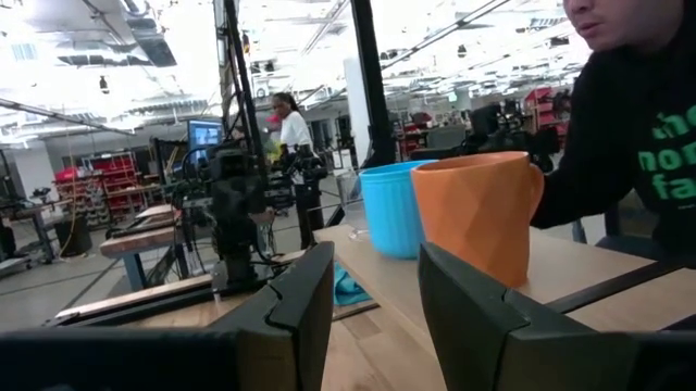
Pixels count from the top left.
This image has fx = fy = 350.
Distance (the orange mug located at (485, 212), the point at (150, 228)) (feet) = 5.9
distance camera to the point at (395, 36) (feet) = 16.1
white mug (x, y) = No white mug visible.
